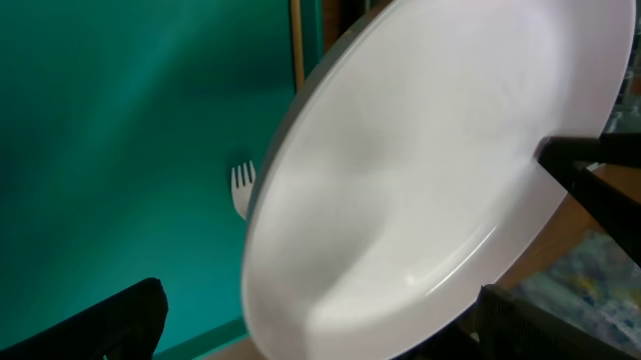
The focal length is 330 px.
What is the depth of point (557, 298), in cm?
85.6
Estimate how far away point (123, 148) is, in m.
0.225
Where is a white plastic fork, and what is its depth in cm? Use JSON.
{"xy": [241, 188], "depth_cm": 27.6}
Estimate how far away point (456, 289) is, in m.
0.207
